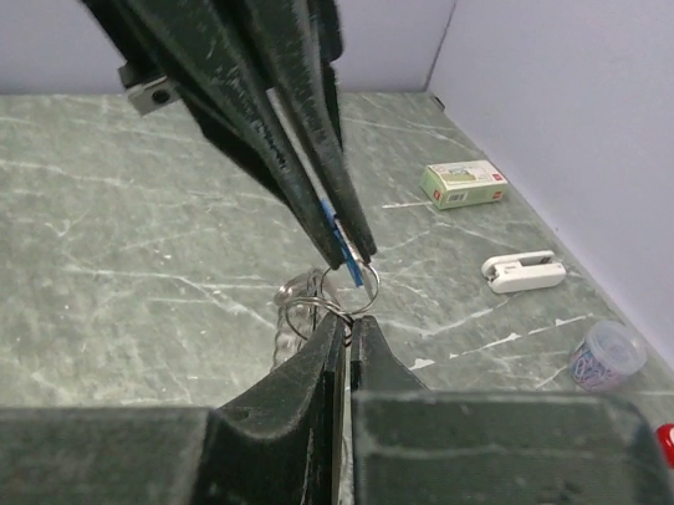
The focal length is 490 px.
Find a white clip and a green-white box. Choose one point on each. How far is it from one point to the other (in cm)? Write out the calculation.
White clip: pixel (534, 270), depth ≈ 58.3 cm
Green-white box: pixel (463, 183), depth ≈ 65.6 cm
Offset across the image ≈ 13.6 cm
Depth offset = 65.6 − 58.3 = 7.3 cm
Straight-line distance = √(offset across the image² + depth offset²) = √(13.6² + 7.3²) = 15.4 cm
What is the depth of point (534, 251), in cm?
65.3
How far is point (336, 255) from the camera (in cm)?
14.3
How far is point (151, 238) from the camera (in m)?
0.512
